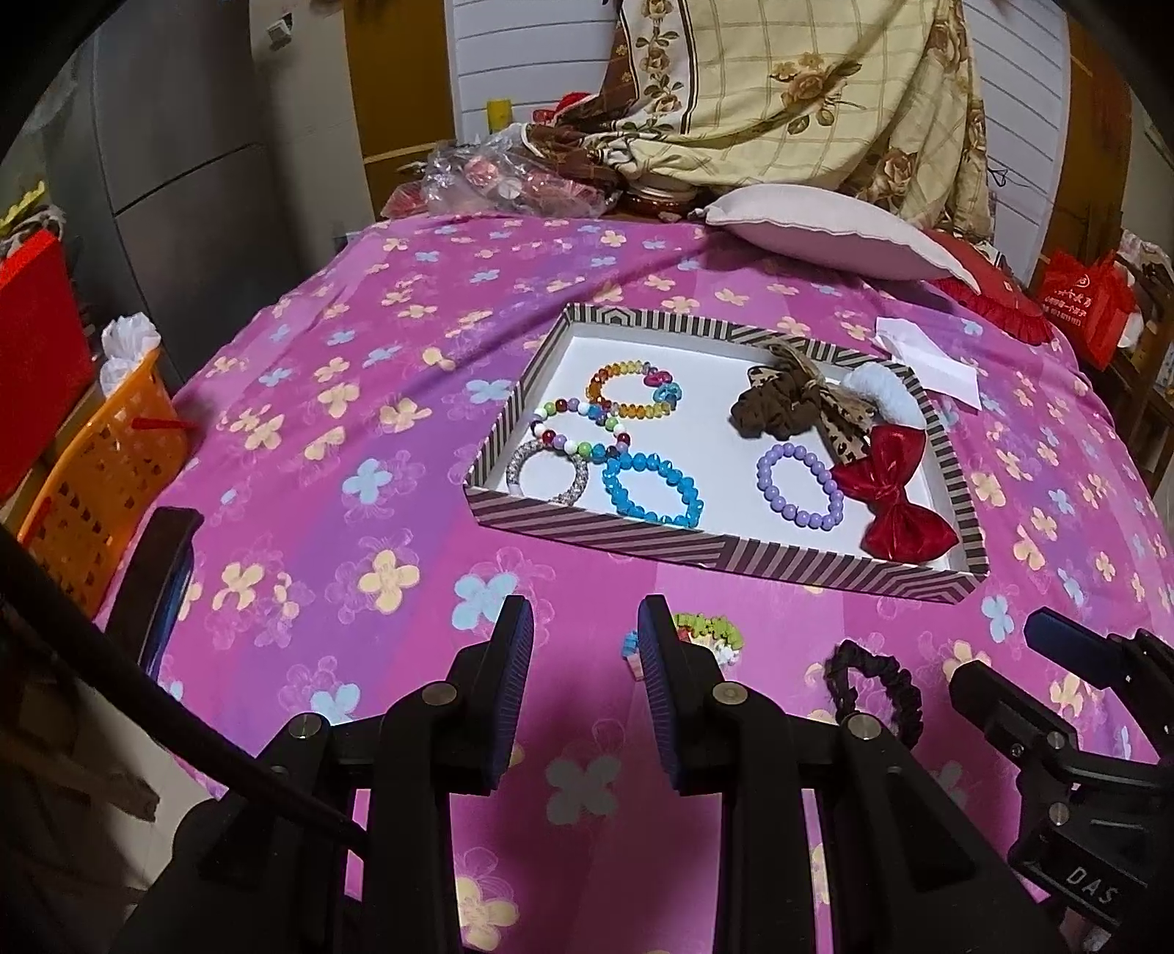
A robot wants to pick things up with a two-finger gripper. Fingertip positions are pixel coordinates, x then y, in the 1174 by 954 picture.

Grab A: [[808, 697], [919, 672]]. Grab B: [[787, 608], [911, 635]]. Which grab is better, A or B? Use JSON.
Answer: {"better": "A", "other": "misses"}

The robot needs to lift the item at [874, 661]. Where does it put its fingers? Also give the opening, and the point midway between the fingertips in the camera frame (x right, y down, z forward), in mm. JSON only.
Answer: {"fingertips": [[805, 671], [929, 693]], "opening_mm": 87, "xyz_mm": [156, 105, 195]}

